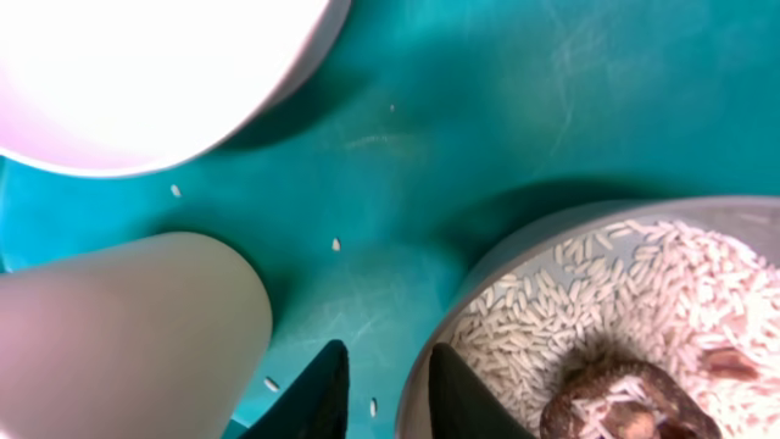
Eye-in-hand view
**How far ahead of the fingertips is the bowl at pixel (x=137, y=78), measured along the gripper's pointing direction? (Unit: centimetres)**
5.4

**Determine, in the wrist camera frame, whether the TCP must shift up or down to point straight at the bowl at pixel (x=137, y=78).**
up

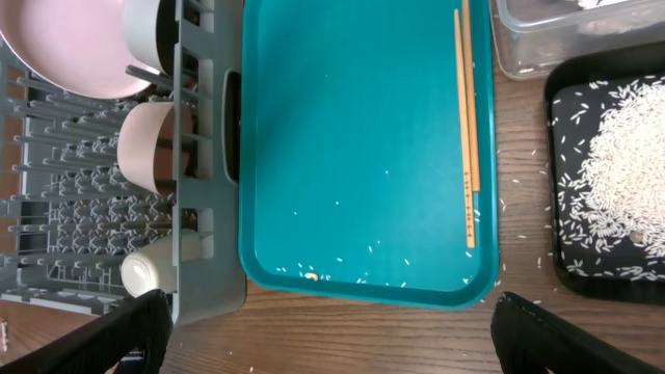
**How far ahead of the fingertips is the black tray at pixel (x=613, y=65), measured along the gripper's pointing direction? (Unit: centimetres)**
21.3

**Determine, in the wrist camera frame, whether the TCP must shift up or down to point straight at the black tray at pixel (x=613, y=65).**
up

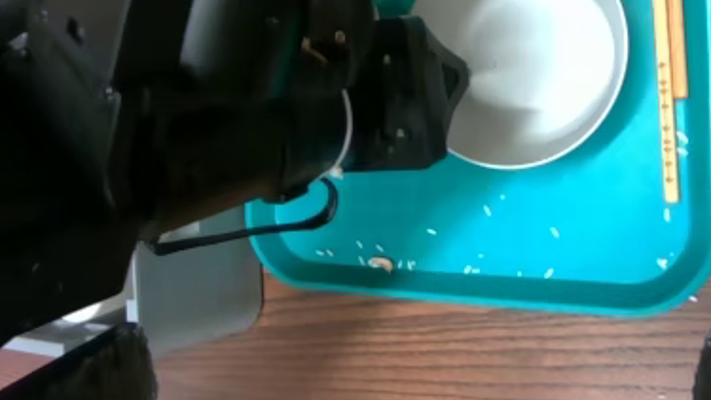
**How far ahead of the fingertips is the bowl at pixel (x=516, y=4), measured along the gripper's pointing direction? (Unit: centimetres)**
28.4

